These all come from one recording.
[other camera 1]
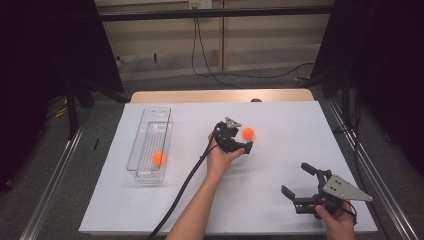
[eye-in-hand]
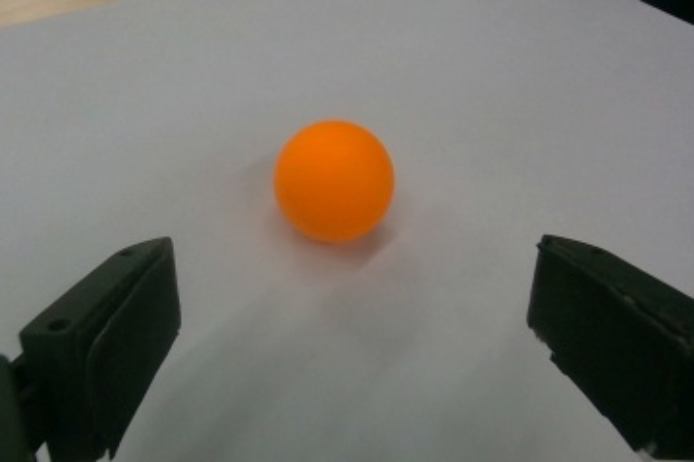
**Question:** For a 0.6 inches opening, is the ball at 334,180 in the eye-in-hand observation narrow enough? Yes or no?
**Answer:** No

